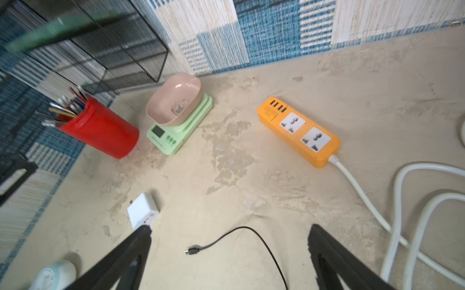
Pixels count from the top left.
the orange power strip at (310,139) forward separation from the jaw tips along the tool axis - 0.190 metres
the white charger block at (143,210) along-axis distance ahead of gripper - 0.184 metres
the white charger block at (143,210) left-right offset from the gripper axis - 0.184 metres to the left
the orange power strip lateral displacement from the gripper axis - 0.136 metres to the right
